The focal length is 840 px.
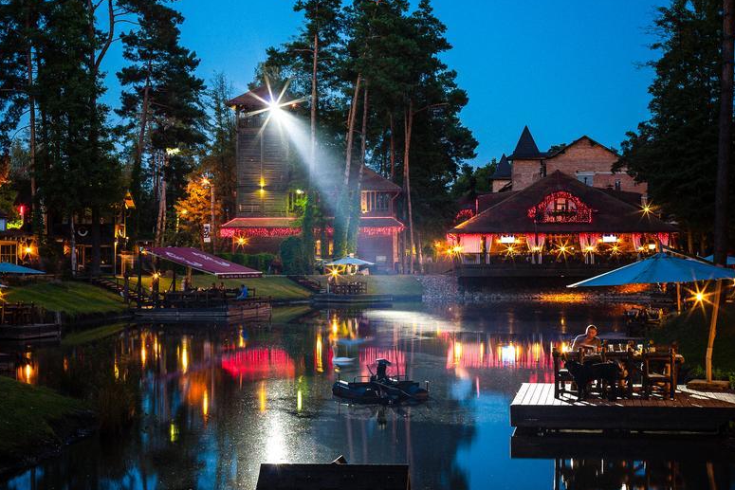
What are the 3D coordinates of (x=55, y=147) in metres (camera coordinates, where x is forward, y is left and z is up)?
(48.58, 18.33, 5.74)

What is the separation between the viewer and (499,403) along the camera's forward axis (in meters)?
18.8

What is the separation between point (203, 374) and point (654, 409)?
12.7 meters

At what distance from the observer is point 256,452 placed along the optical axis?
1417 centimetres

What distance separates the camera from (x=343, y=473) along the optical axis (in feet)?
32.2

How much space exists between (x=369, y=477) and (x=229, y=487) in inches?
122

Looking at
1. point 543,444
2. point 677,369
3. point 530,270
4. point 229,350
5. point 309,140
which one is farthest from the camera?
point 309,140

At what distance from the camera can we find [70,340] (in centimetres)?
3143

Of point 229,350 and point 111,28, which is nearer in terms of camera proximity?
point 229,350

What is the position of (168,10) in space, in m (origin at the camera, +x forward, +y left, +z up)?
(56.34, 13.52, 15.91)

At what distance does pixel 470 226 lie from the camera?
66.4 metres

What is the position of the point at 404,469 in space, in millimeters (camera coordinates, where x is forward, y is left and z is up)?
(9963, -435, -2656)

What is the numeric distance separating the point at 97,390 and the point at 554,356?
10.3 metres

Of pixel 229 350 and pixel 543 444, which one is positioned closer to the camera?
pixel 543 444

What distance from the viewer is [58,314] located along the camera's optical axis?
31866mm

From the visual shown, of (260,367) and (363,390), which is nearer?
(363,390)

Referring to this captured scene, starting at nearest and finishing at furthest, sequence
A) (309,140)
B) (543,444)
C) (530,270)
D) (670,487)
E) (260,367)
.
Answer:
1. (670,487)
2. (543,444)
3. (260,367)
4. (530,270)
5. (309,140)

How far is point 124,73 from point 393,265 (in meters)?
29.8

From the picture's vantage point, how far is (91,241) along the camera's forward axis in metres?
55.2

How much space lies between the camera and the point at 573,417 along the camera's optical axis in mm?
15160

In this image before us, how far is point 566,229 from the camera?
66024mm

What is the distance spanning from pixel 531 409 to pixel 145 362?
14.2 m

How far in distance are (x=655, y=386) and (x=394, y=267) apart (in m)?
57.4
